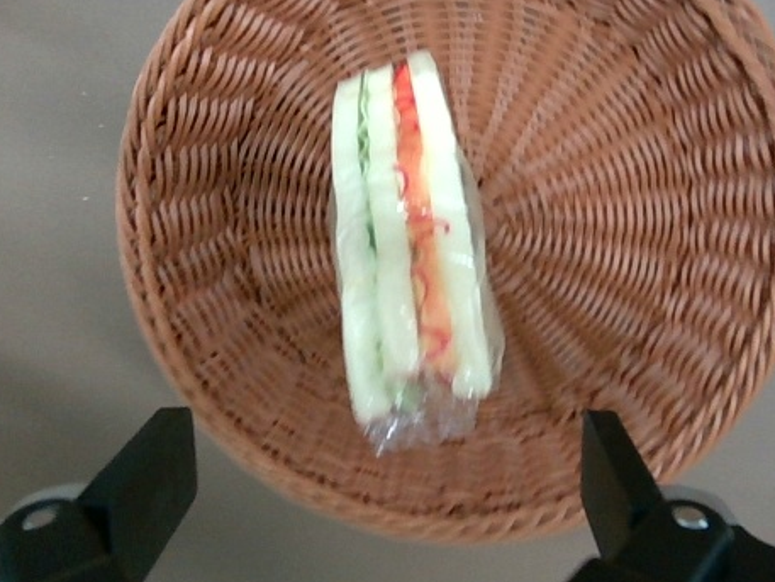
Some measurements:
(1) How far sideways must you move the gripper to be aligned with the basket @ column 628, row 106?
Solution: right: 98 millimeters
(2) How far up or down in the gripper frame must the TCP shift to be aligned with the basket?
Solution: up: 75 millimeters
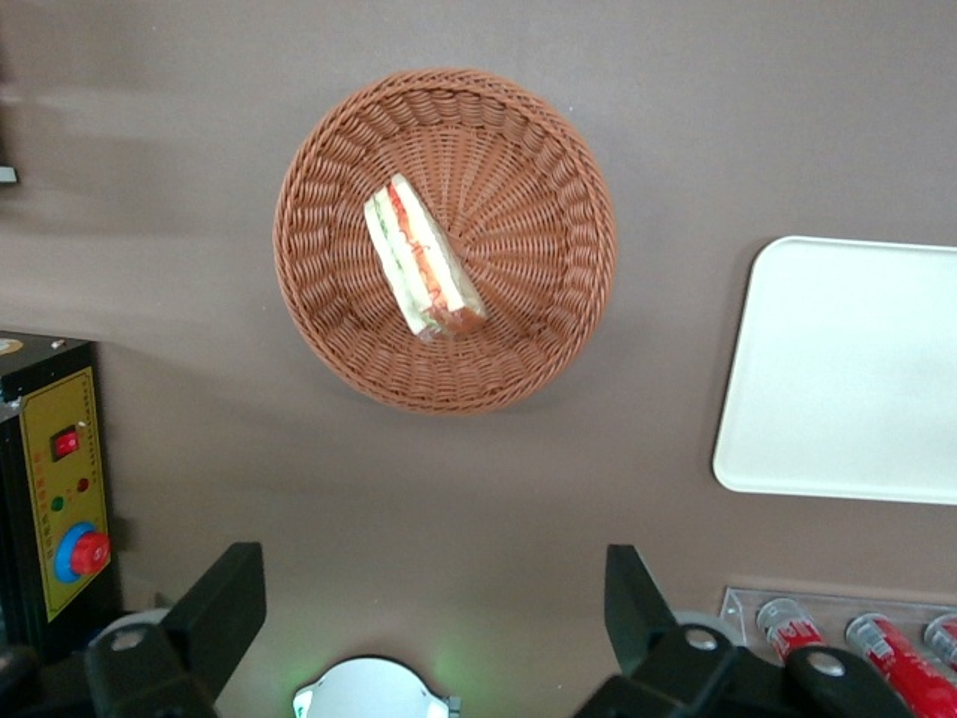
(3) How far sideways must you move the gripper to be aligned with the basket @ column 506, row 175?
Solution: right: 35 millimeters
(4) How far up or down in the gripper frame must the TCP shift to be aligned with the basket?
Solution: up: 161 millimeters
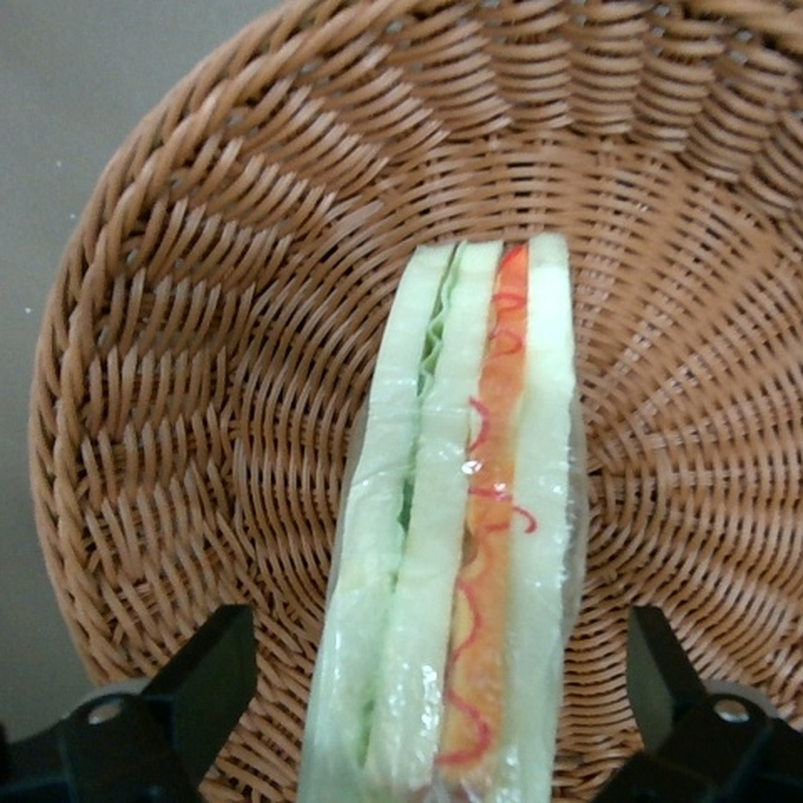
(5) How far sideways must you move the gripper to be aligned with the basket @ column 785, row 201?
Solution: right: 98 millimeters
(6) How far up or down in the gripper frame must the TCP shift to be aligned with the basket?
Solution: up: 108 millimeters
